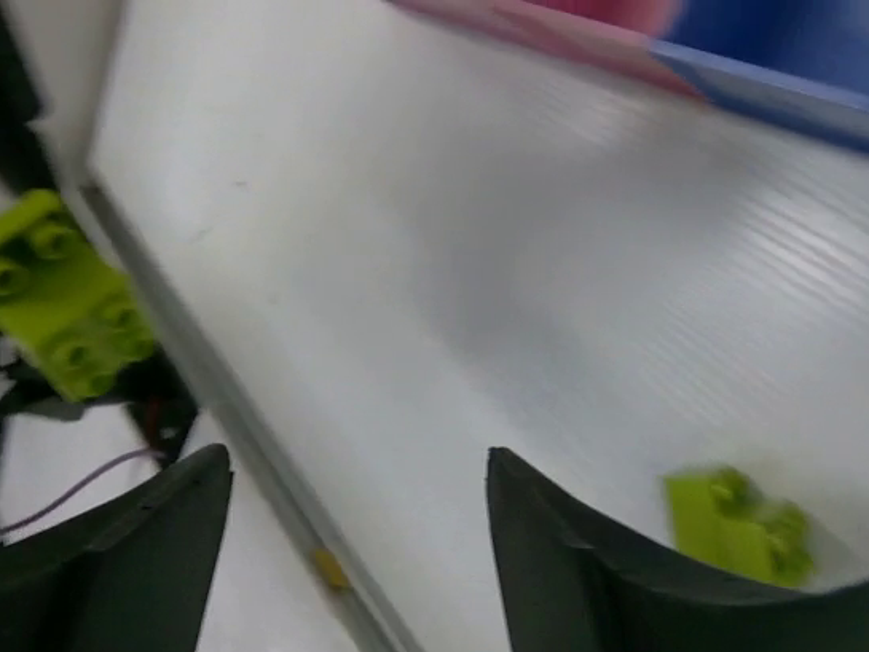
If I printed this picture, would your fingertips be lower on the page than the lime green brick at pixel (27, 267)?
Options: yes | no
yes
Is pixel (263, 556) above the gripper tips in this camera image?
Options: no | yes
no
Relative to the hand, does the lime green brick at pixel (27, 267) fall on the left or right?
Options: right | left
left
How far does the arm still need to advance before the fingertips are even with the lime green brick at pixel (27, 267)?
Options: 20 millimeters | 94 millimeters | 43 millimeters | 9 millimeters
43 millimeters
